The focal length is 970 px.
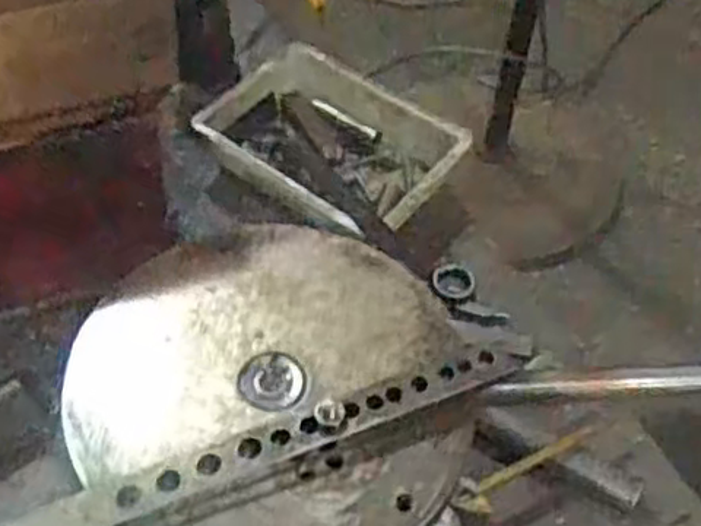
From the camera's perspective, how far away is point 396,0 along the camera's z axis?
198.9 cm

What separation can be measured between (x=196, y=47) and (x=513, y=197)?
3.126 ft

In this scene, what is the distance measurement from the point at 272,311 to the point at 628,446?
0.256m

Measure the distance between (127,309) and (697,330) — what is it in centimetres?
130.8

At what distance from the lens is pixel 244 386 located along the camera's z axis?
1.502 ft

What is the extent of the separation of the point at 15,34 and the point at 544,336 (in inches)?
48.75

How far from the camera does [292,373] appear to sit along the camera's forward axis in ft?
1.528

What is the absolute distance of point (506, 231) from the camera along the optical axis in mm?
1640

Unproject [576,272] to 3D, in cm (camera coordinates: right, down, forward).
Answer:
(37.8, 1.6, 161.6)

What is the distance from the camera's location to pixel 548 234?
1.625 meters

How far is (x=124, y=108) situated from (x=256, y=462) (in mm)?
225

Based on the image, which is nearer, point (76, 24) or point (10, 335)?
point (76, 24)

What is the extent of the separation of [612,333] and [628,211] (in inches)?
8.12

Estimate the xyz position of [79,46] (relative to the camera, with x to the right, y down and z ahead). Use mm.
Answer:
(-141, -113, 504)

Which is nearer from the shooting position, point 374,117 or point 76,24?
point 76,24

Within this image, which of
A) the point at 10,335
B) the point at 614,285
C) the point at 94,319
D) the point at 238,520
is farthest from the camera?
the point at 614,285

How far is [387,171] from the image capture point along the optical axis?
74.9cm

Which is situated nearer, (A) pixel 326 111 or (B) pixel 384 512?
(B) pixel 384 512

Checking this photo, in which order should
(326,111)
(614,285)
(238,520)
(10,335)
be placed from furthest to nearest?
(614,285), (326,111), (10,335), (238,520)

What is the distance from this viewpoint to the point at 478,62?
75.73 inches

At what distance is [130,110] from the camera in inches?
21.46

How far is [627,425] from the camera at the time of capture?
1.998 ft

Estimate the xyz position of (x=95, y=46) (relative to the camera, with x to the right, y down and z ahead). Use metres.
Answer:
(-0.134, -0.114, 0.510)
